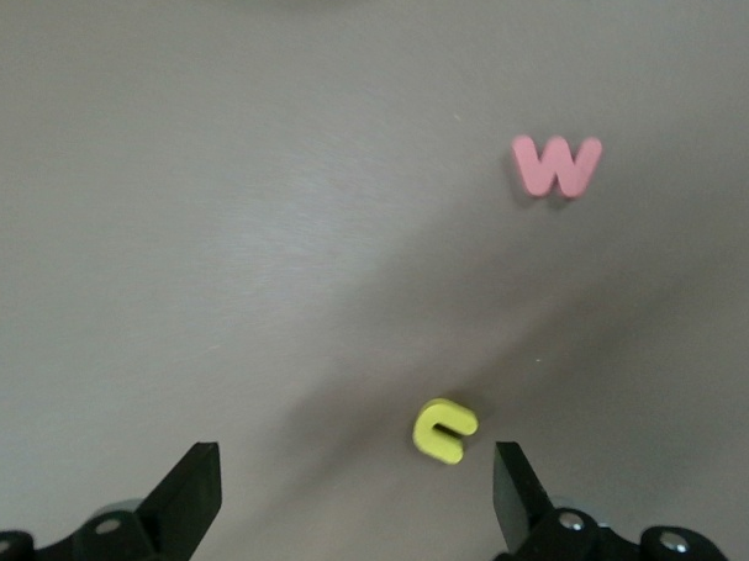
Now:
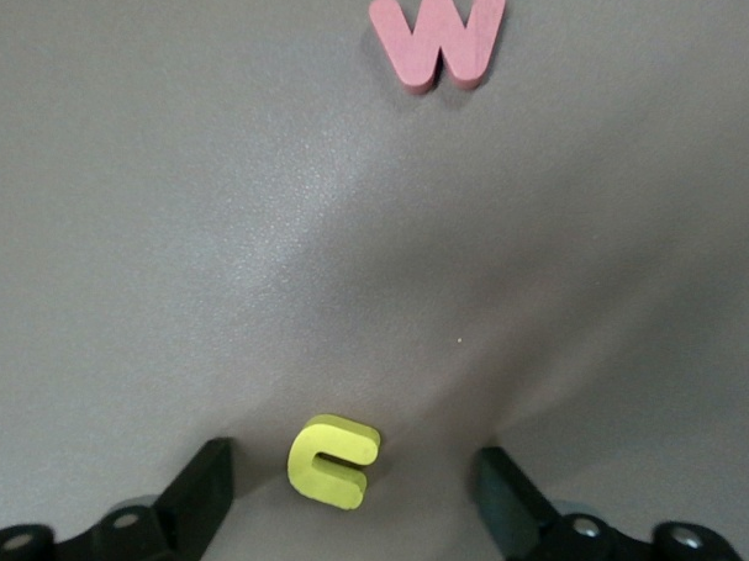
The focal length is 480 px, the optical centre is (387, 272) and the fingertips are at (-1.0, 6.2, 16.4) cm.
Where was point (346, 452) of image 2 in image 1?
[456, 424]
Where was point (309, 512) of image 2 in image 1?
[415, 463]
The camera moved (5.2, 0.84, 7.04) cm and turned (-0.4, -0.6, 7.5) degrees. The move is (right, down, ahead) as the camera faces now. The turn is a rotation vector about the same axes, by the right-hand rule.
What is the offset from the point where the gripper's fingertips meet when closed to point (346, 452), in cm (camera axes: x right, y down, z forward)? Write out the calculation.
In image 1: (456, 424)
Lens distortion: small
Corrected for the turn = (456, 424) rotated by (0.4, 0.6, -7.5) degrees = (480, 410)
Disparity in x = 480 - 346 = 134 px
Pixels from centre = 480 - 387 = 93 px
Depth = (focal length * move right - pixels from centre * move ahead) / disparity = (480 * 5.2 - 93 * 7.04) / 134 = (2496 - 654.72) / 134 = 1841.28 / 134 = 13.7 cm
Right of the camera = (x - centre x) * depth / focal length = (346 - 387) * 13.7 / 480 = -1.2 cm
Down from the camera = (y - centre y) * depth / focal length = (452 - 272) * 13.7 / 480 = 5.1 cm
From the fingertips = (right, down, depth) - fingertips = (-1.2, 5.1, 13.7) - (-1.0, 6.2, 16.4) = (-0.2, -1.1, -2.7) cm
Between the fingers? maybe
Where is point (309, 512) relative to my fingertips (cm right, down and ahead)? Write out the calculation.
In image 1: (415, 463)
Lens distortion: small
Corrected for the turn = (415, 463) rotated by (0.4, 0.6, -7.5) degrees = (444, 454)
Disparity in x = 444 - 309 = 135 px
Pixels from centre = 444 - 387 = 57 px
Depth = (focal length * move right - pixels from centre * move ahead) / disparity = (480 * 5.2 - 57 * 7.04) / 135 = (2496 - 401.28) / 135 = 2094.72 / 135 = 15.5 cm
Right of the camera = (x - centre x) * depth / focal length = (309 - 387) * 15.5 / 480 = -2.5 cm
Down from the camera = (y - centre y) * depth / focal length = (512 - 272) * 15.5 / 480 = 7.8 cm
From the fingertips = (right, down, depth) - fingertips = (-2.5, 7.8, 15.5) - (-1.0, 6.2, 16.4) = (-1.5, 1.6, -0.9) cm
Between the fingers? maybe
